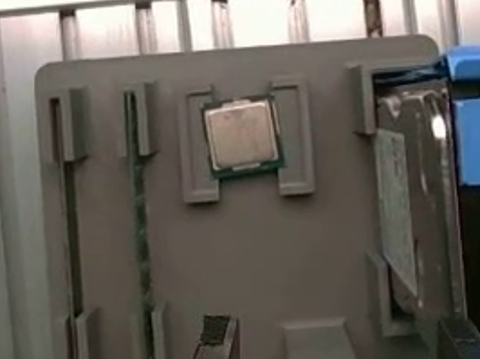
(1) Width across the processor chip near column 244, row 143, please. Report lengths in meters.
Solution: To grasp the processor chip near column 244, row 143, the gripper must open about 0.034 m.
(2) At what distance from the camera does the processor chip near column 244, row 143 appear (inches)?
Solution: Relative to the camera, the processor chip near column 244, row 143 sits at a depth of 13.9 in.
